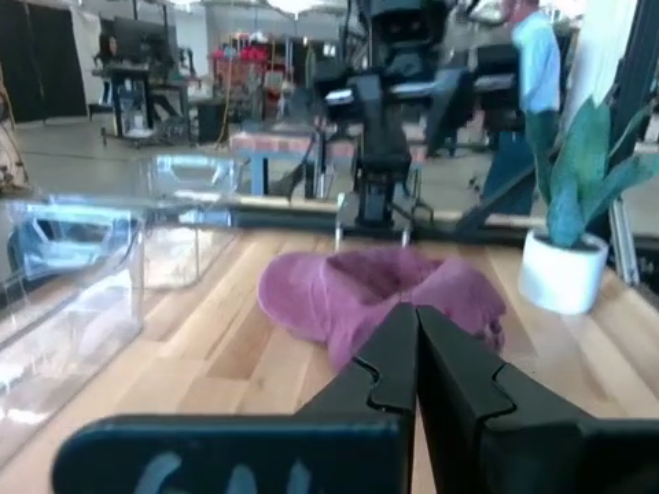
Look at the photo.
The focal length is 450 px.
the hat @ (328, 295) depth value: 41 centimetres.
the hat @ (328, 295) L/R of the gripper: Left.
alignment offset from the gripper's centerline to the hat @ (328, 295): Left: 6 centimetres / down: 12 centimetres.
